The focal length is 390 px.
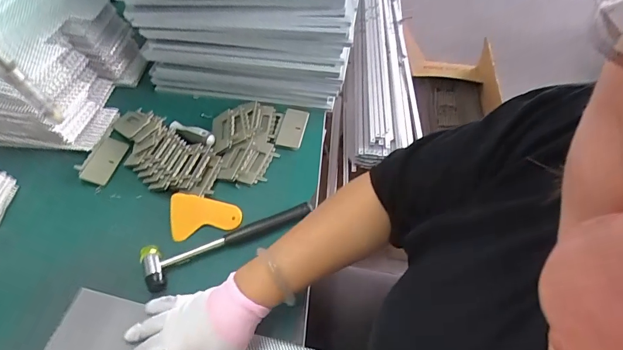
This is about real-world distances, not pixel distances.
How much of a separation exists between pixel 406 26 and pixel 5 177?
3.016 feet

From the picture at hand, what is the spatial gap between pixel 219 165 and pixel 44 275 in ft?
0.958

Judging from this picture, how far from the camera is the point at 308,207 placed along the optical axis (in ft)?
1.874

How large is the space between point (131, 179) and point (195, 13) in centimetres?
27.7

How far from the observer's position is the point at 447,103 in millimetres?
1253

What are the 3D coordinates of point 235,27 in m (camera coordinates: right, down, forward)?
(-0.120, -0.231, 0.613)

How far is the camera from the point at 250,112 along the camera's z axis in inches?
27.24

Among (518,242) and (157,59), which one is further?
(157,59)

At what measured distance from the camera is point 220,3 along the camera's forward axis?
22.99 inches

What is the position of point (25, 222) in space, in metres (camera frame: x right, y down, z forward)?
(-0.421, 0.070, 0.577)

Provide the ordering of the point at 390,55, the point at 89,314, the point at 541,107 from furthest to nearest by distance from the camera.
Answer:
1. the point at 390,55
2. the point at 89,314
3. the point at 541,107

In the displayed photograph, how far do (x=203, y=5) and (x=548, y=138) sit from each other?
51.2cm

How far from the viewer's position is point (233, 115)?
0.686m

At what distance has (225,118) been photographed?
0.669 metres

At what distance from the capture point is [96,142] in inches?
25.81

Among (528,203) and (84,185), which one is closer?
(528,203)

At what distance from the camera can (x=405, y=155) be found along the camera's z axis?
1.407ft

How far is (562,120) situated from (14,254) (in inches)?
26.77

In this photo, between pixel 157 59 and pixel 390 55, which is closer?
pixel 157 59

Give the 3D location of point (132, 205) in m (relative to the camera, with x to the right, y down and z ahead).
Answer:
(-0.273, 0.046, 0.597)

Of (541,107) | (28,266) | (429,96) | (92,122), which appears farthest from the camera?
(429,96)

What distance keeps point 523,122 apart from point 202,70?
563 mm

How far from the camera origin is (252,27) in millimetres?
612
